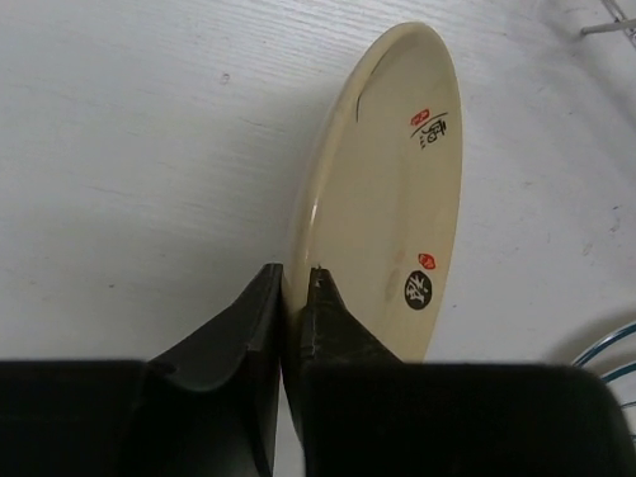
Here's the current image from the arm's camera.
please estimate depth for the point at [147, 4]
(Unit: cm) No need to be exact.
The depth is 20 cm.

Distance of the point at [197, 29] relative to the point at [429, 36]? (Unit: cm) No need to be exact.
Approximately 10 cm.

From this vantage point, how far off is the point at [368, 124]? (Unit: cm) No need to be exact.
The depth is 17 cm.

What is the Euclidean distance between the point at [521, 3] and the point at [526, 185]? (Unit: cm) No need to be exact.
Roughly 8 cm.

What's the camera's distance to the point at [526, 185]? (Unit: cm) No need to be exact.
The depth is 24 cm.

The point at [76, 9] — depth? (Unit: cm) No need to be exact.
Roughly 20 cm.

